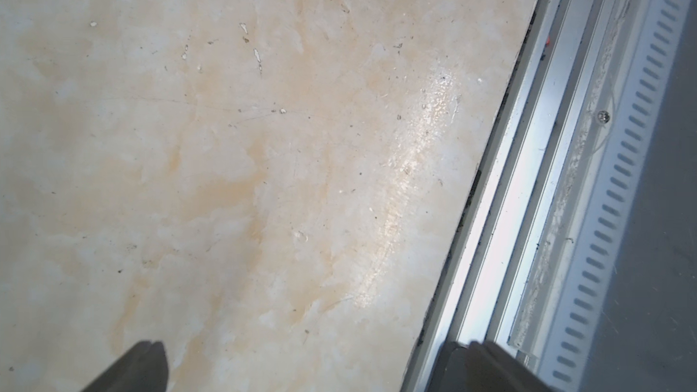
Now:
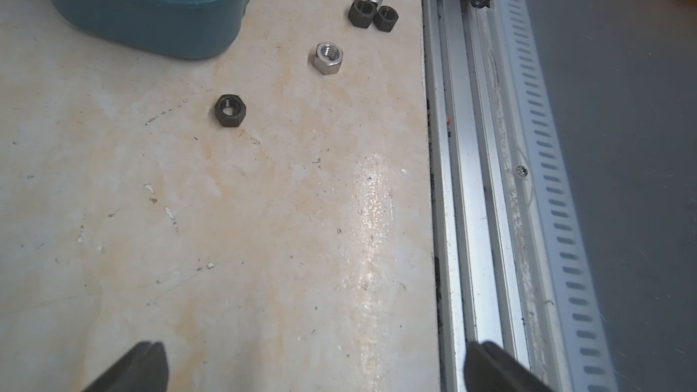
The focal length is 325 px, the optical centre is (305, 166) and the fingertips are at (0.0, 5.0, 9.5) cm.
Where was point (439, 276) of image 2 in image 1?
[476, 185]
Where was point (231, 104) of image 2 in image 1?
out of view
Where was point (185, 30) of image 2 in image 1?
out of view
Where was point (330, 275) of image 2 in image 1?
[380, 152]
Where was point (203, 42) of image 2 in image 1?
out of view
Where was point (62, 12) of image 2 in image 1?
out of view
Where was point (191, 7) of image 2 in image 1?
out of view
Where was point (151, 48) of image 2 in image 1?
out of view
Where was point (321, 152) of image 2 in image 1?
[404, 38]
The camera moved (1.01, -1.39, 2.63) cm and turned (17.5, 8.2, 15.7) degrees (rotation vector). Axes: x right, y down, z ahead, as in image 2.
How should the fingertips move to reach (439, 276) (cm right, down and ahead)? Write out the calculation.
Match in image 1: (476, 185)
Lens distortion: small, but non-square pixels can throw off triangulation
Depth by eye ~ 23.9 cm
Right of the camera ~ 9.8 cm
Down from the camera ~ 7.5 cm
From the fingertips = (right, down, depth) - fingertips = (9.8, 7.5, 23.9) - (0.0, 5.0, 9.5) = (9.8, 2.5, 14.4) cm
Would closing now pinch that exact spot? no
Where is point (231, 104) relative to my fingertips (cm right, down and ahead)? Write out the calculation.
Match in image 1: out of view, so can't triangulate
Depth by eye ~ 24.5 cm
Right of the camera ~ -5.6 cm
Down from the camera ~ -4.3 cm
From the fingertips = (right, down, depth) - fingertips = (-5.6, -4.3, 24.5) - (0.0, 5.0, 9.5) = (-5.6, -9.3, 15.0) cm
Would closing now pinch that exact spot? no
